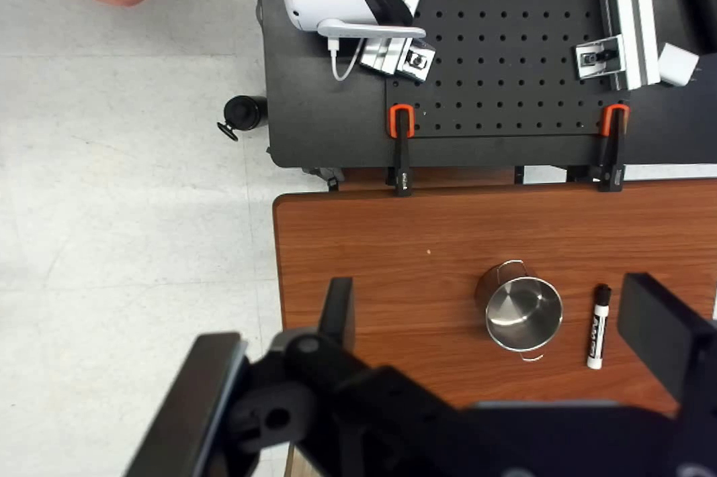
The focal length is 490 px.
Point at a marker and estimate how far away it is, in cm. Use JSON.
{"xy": [598, 329], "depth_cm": 69.2}
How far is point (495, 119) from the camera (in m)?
0.617
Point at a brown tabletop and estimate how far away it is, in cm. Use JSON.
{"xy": [390, 243], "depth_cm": 64.1}
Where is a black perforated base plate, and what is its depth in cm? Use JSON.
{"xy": [498, 68], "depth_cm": 60.1}
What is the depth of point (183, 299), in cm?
142.2
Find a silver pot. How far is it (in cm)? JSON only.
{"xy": [524, 315], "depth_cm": 66.7}
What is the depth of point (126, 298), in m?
1.403
